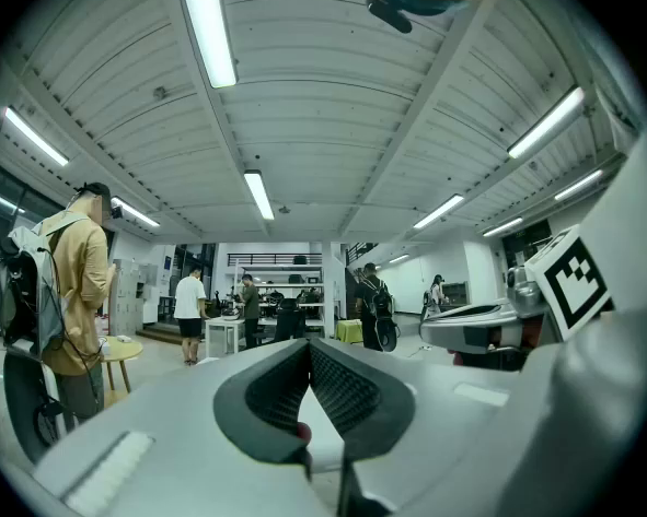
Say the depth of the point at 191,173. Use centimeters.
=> About 183.8 cm from the camera.
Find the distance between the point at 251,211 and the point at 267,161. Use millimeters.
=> Estimated: 1452 mm.
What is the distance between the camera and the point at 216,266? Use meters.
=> 4.926 m, roughly.
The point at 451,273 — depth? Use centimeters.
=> Somewhere near 415.1 cm.
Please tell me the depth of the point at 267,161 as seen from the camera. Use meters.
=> Roughly 1.952 m from the viewpoint.
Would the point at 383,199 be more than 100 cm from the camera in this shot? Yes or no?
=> Yes
